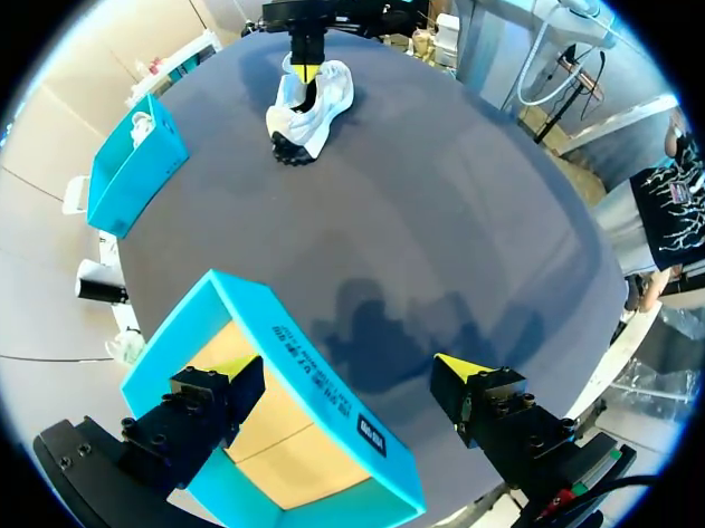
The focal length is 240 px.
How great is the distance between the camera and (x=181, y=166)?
17.06 inches

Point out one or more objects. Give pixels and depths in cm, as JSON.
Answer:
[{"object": "shoebox wall", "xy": [317, 387], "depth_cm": 23.2}]

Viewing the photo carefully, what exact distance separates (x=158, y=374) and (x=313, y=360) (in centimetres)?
28.8

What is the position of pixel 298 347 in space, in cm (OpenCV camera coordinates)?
(-6.6, 10.4, 27.5)

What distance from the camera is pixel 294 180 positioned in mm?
390

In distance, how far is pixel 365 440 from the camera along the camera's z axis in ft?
0.694

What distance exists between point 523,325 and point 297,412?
15.44 inches

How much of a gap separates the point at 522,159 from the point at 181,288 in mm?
743

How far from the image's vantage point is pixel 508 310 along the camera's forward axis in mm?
318

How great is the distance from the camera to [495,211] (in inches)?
13.87

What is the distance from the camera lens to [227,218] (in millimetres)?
387

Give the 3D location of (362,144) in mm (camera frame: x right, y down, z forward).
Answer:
(19, -220, 395)

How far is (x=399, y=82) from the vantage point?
0.432 m

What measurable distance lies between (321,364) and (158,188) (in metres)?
0.567

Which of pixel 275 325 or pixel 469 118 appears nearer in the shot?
pixel 275 325

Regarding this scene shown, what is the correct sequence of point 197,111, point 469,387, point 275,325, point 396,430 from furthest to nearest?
point 197,111, point 396,430, point 275,325, point 469,387

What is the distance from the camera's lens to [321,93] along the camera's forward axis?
0.326 m

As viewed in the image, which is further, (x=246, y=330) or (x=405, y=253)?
(x=405, y=253)
